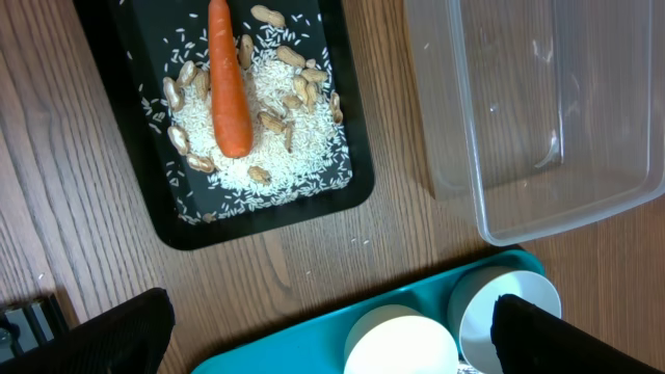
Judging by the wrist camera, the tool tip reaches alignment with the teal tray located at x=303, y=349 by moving down.
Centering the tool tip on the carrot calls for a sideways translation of 8 cm to the left.
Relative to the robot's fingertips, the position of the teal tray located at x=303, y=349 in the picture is lower.
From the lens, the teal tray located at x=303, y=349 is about 35 cm away.
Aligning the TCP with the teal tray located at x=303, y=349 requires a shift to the left.
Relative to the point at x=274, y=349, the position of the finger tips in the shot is higher.
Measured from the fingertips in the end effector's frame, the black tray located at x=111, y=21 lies 18 cm to the left, 7 cm up and 22 cm forward.
